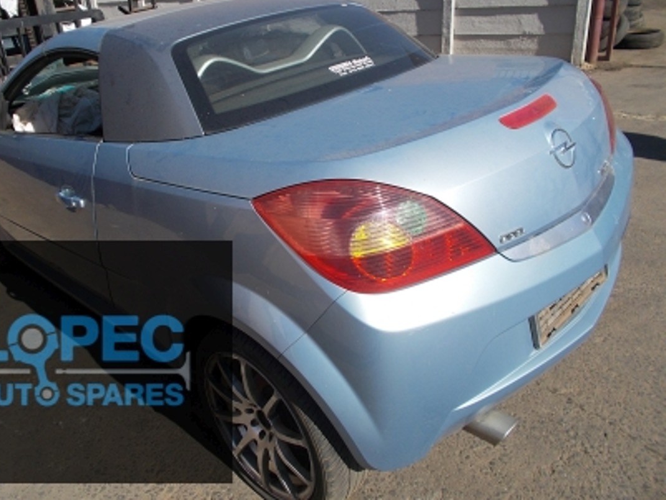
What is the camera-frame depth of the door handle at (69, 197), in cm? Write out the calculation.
Edge pixels: (60, 188), (83, 208)
Real size across the line of sight ≈ 10.9 cm
Size in the image = √((83 − 60)² + (208 − 188)²) = 30 px
Focal length ≈ 570 px
Depth = focal length × real size ÷ size in the image = 570 × 10.9 ÷ 30 = 207.1 cm
